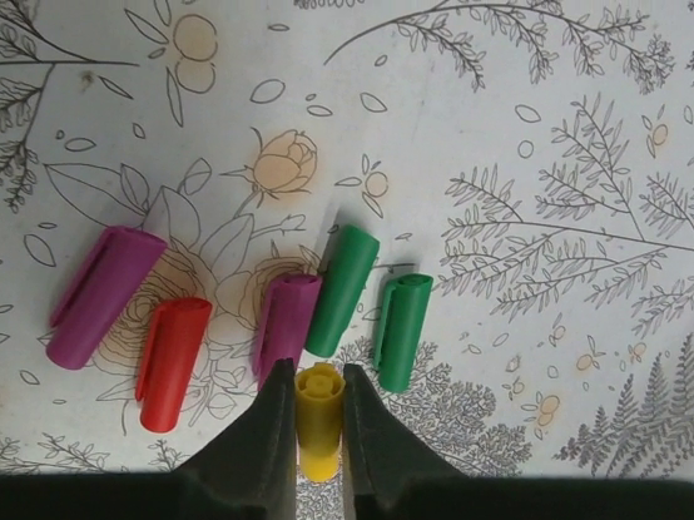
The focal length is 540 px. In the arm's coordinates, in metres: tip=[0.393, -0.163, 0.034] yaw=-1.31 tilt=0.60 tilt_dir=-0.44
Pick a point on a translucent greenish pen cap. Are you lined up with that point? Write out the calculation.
Translucent greenish pen cap: pixel (406, 295)
Where the gripper would land if lowered straight down: (302, 344)
Gap right in the image: about 0.036 m
Gap up in the image: about 0.010 m
Image right, in the arm's axes = (cos(yaw), sin(yaw)) = (cos(-1.31), sin(-1.31)) = (0.258, -0.966)
Image up, in the arm's axes = (-sin(yaw), cos(yaw)) = (0.966, 0.258)
Move = gap right * image right + gap up * image up = 0.036 * (0.258, -0.966) + 0.010 * (0.966, 0.258) = (0.019, -0.032) m
Goal = tip + move = (0.393, -0.163) + (0.019, -0.032) = (0.412, -0.195) m
Distance to move = sqrt(0.019^2 + (-0.032)^2) = 0.037 m
Lined up (within 0.02 m)? 0.037 >= 0.02, so no
